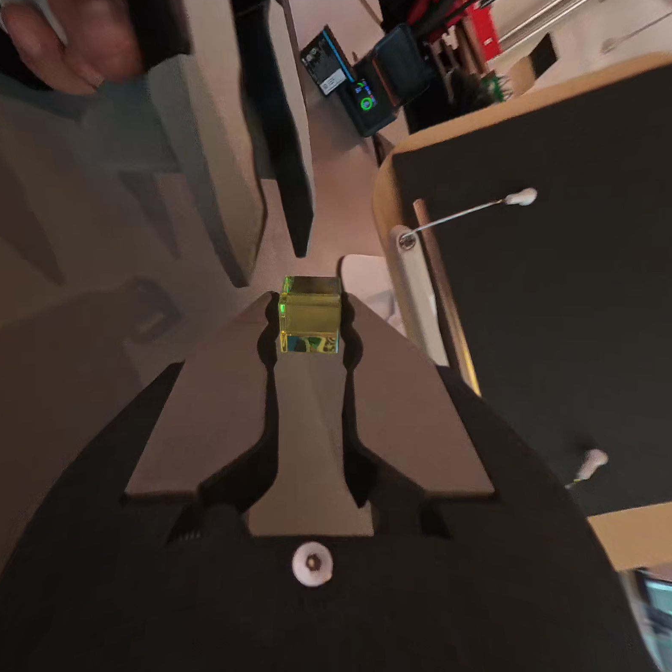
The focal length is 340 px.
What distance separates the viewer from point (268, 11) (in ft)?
0.409

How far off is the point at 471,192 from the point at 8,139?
0.263 metres

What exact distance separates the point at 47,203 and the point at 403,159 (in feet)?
0.712

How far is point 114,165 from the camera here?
0.359ft

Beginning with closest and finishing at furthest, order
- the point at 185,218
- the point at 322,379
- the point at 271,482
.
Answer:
the point at 271,482 < the point at 185,218 < the point at 322,379

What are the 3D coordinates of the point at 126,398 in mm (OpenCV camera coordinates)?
(-101, 29, 156)

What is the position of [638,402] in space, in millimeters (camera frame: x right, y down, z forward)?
(207, 45, 257)

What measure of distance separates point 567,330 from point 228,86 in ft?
0.843

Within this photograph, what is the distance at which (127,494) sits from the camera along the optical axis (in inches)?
2.38

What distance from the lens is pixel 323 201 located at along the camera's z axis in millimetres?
338

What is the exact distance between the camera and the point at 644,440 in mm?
259

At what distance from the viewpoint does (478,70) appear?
2.316m

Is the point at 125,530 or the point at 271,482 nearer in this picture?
the point at 125,530

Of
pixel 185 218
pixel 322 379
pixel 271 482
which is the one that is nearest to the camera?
pixel 271 482

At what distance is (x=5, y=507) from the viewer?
0.116m

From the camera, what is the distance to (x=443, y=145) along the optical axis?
248mm

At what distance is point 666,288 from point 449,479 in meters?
0.279

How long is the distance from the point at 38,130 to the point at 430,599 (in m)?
0.223

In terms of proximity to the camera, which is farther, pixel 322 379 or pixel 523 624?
pixel 322 379

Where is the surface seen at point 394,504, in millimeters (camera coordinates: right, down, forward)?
(10, 32, 67)

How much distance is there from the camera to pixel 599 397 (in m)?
0.257

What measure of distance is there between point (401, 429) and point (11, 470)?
0.472 feet
